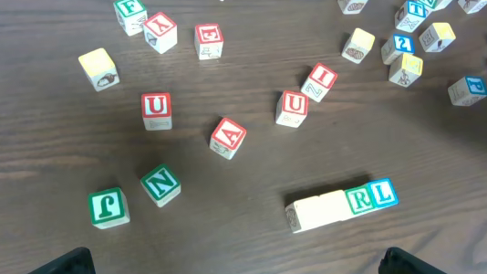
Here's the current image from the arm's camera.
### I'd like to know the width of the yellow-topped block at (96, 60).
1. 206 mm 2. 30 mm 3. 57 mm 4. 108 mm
2

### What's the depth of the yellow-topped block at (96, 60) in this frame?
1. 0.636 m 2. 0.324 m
2

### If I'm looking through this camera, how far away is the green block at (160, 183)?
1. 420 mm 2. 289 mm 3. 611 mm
2

